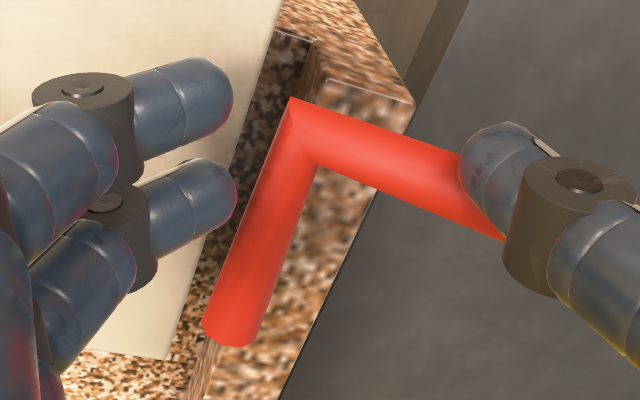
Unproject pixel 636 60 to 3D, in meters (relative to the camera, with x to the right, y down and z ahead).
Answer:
(0.261, -0.115, 0.504)

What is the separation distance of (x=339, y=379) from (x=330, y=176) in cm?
52.8

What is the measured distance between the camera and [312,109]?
13.0 cm

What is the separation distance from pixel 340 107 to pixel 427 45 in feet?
1.201

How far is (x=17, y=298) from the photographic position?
66 mm

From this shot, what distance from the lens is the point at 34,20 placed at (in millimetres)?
134

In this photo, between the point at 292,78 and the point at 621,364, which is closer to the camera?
the point at 292,78

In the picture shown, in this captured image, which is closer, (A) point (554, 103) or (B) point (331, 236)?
(B) point (331, 236)

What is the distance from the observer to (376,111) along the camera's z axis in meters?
0.178

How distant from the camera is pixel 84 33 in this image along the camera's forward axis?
13.7 cm

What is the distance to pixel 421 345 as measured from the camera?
66.0cm

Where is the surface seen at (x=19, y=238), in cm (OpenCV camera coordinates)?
(-4.0, 0.5, 8.1)

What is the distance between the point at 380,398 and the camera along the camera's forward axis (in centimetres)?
70.0

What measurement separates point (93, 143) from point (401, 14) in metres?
0.572

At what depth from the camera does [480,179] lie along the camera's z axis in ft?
0.383

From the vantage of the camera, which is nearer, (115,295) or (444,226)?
(115,295)

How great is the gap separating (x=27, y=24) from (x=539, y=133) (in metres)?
0.473

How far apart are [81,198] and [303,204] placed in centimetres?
5.9

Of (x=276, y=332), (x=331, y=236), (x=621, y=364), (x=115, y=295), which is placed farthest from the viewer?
(x=621, y=364)

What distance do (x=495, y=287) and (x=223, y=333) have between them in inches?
20.37

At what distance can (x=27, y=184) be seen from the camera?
8.2 centimetres

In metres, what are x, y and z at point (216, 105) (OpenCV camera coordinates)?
(-0.019, -0.018, 0.115)

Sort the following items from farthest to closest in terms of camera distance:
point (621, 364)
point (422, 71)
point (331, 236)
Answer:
point (621, 364), point (422, 71), point (331, 236)
